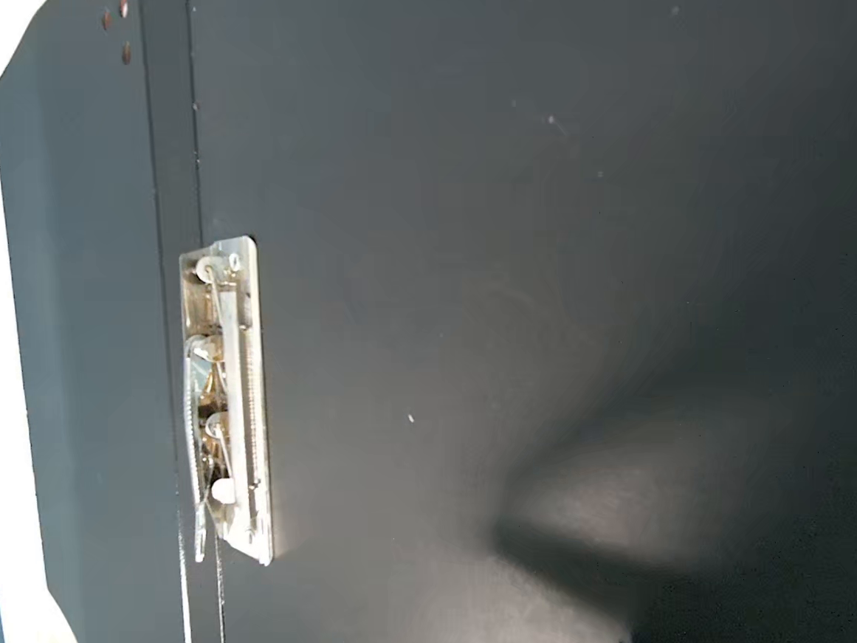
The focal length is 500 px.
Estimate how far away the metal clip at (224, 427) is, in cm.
16.2
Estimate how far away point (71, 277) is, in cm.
24.5
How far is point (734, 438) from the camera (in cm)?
8.2
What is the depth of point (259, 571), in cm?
16.7
